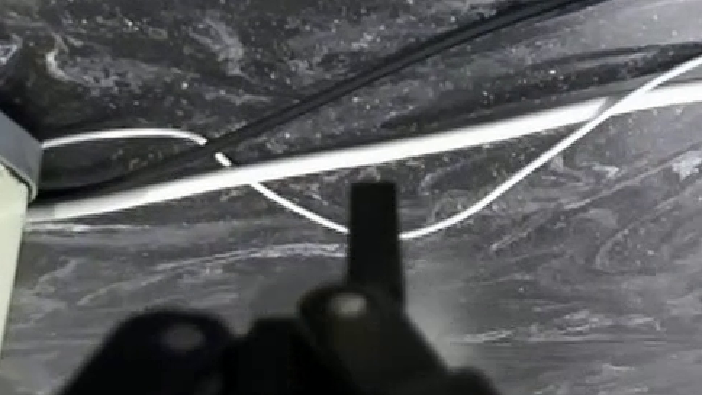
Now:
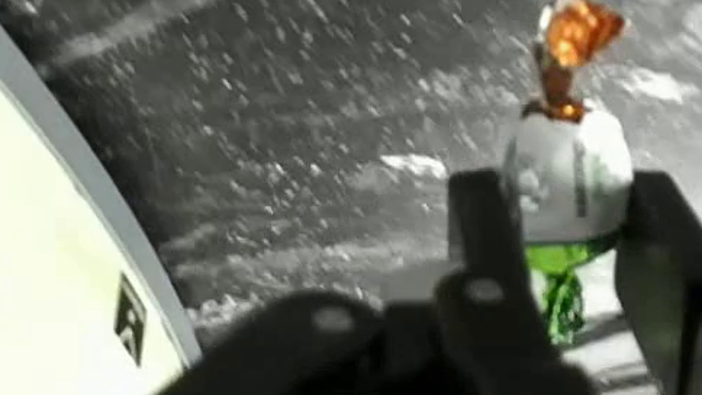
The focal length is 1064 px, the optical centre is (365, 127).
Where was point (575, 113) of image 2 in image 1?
moved
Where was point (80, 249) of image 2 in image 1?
out of view
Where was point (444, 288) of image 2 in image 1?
on the gripper
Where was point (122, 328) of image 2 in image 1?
out of view
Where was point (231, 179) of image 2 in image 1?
out of view
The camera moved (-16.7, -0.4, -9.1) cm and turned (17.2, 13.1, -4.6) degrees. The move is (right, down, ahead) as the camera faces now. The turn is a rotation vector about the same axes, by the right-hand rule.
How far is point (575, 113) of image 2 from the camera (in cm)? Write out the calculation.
Match in image 1: it moved, so can't triangulate
Depth by eye ≈ 17.0 cm
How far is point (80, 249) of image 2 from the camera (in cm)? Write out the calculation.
Match in image 1: out of view, so can't triangulate
Depth by eye ≈ 33.1 cm
